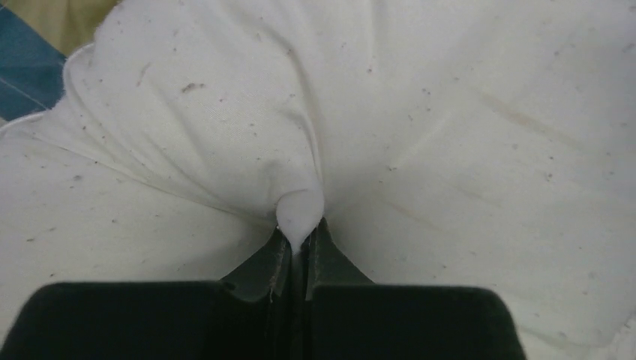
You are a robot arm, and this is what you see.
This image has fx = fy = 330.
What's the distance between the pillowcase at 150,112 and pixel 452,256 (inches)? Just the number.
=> 4.6
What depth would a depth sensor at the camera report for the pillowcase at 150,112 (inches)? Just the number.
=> 4.2
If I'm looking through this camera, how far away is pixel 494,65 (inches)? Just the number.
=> 4.4
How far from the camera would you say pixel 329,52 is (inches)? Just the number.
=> 4.2
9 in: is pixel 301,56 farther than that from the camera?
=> Nope
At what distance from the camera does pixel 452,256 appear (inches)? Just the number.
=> 4.6
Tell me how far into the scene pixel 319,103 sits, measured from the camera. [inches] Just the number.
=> 4.3
